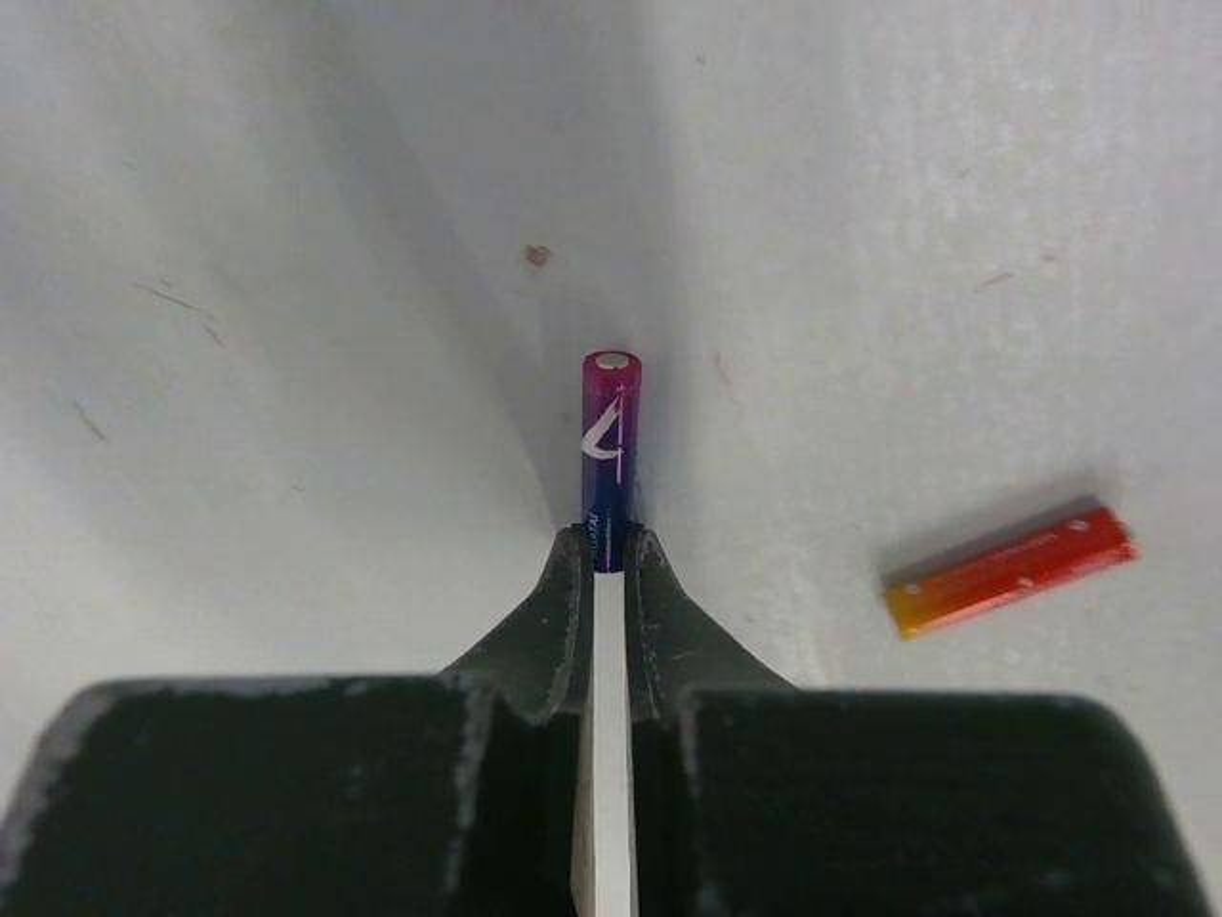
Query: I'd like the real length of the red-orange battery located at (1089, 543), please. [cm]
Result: 4.2 centimeters
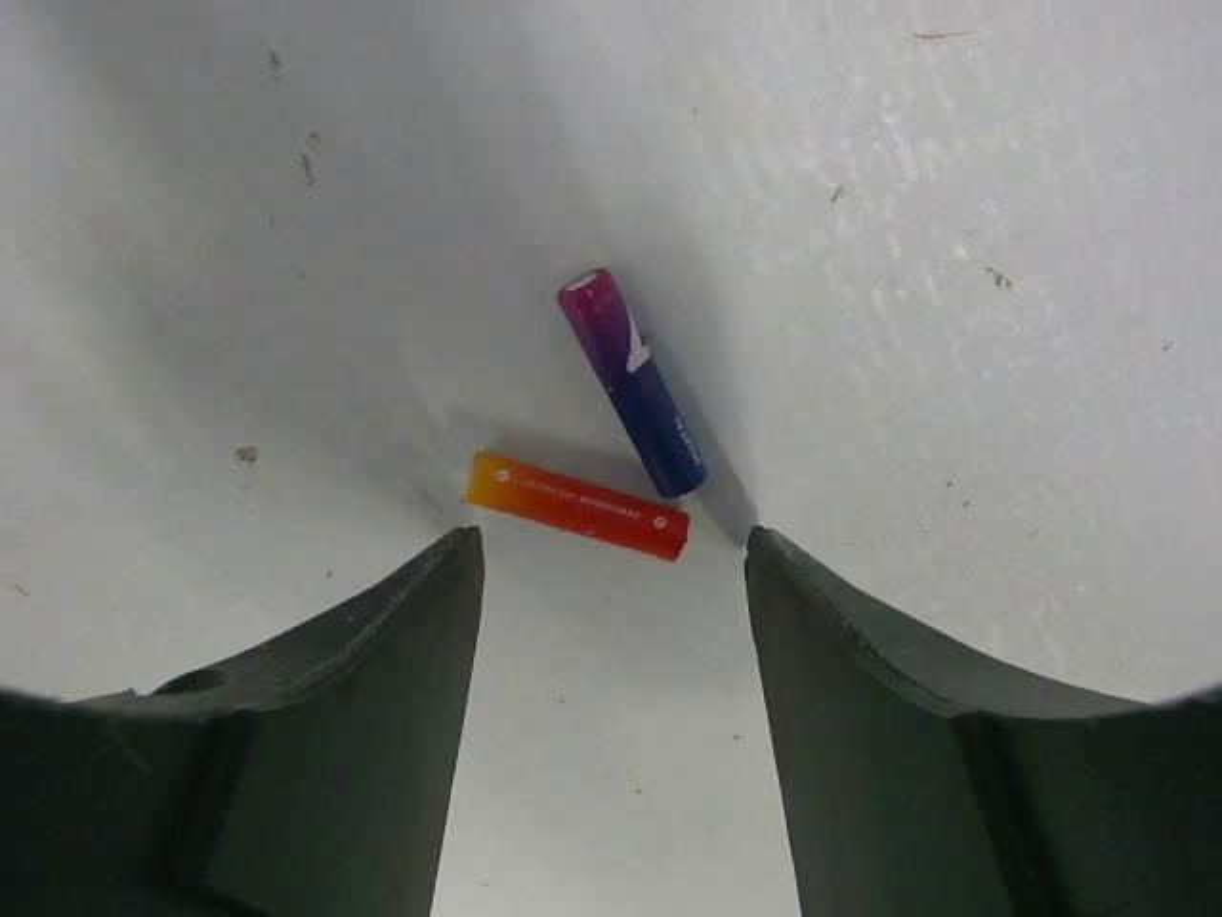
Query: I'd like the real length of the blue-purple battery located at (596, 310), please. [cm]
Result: 4.5 centimeters
